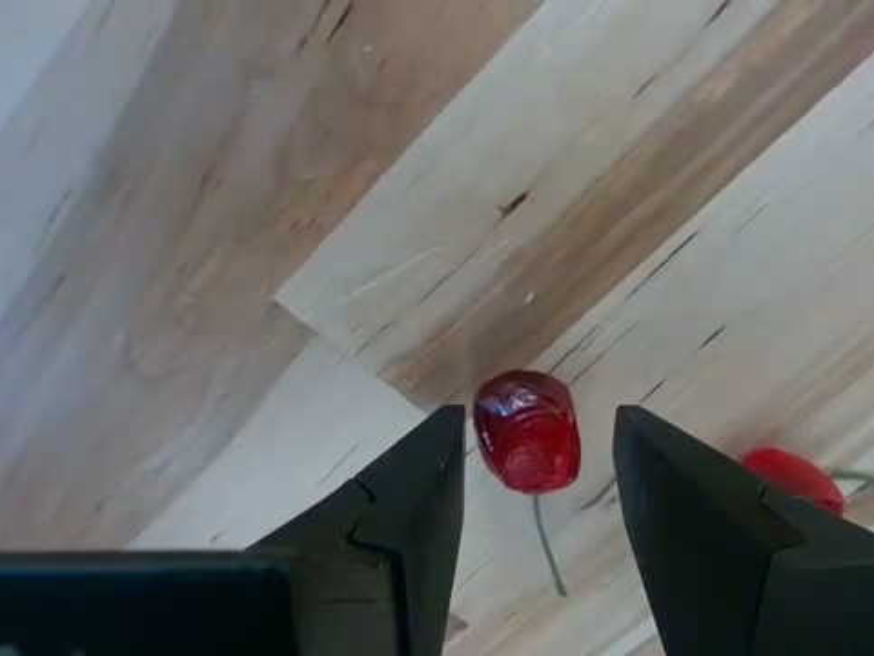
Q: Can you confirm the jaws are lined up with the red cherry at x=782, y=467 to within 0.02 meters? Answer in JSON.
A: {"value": false}
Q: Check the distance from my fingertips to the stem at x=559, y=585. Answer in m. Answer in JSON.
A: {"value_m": 0.05}
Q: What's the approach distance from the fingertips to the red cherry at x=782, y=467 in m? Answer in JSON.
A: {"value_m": 0.01}
